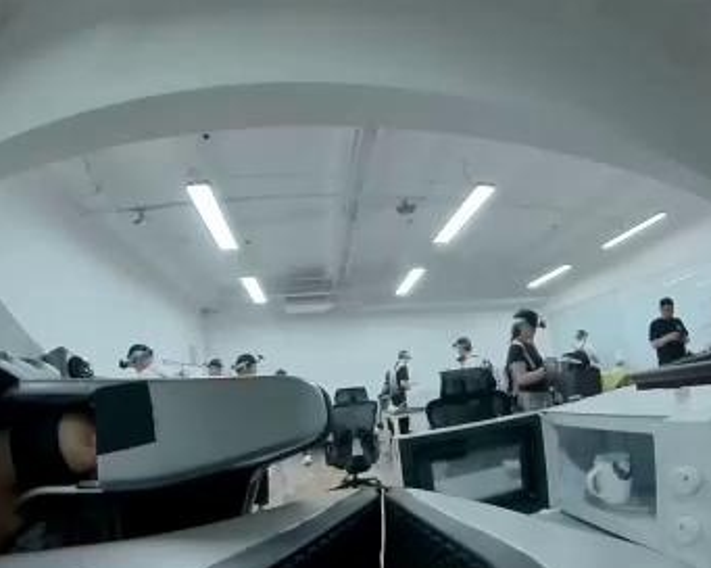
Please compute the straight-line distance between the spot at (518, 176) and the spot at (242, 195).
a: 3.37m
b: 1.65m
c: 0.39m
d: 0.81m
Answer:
a
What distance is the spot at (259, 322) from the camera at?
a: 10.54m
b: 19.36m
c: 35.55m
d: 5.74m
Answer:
d
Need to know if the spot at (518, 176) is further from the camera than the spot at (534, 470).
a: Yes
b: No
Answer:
a
